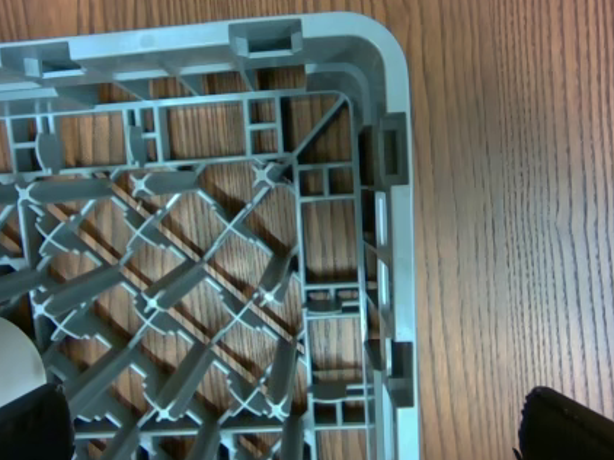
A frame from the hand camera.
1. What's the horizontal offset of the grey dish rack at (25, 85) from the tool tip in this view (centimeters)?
left: 13.2 cm
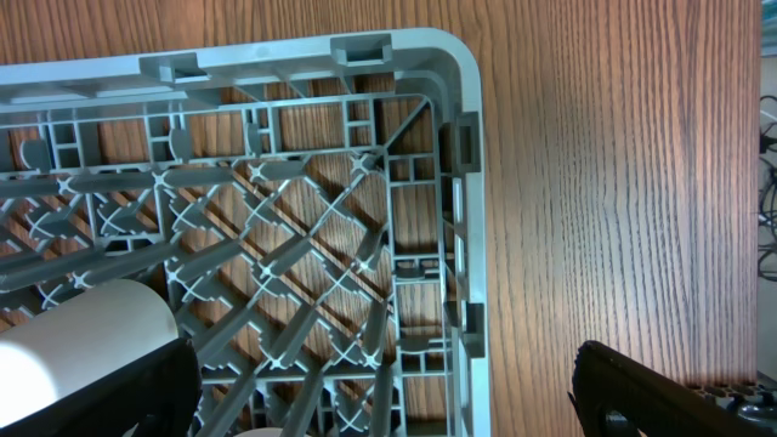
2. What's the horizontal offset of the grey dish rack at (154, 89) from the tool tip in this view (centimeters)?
left: 13.6 cm
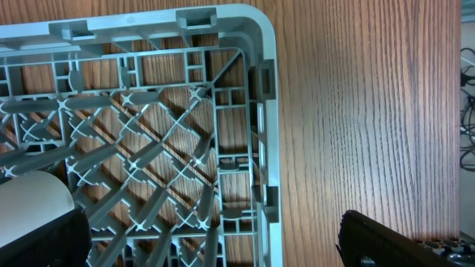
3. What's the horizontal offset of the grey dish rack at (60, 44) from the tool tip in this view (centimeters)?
left: 13.5 cm
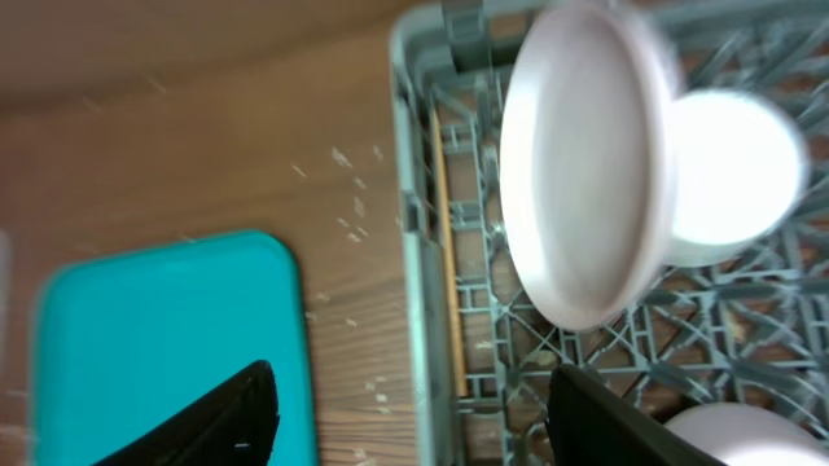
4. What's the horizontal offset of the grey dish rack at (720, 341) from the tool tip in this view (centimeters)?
right: 22.4 cm
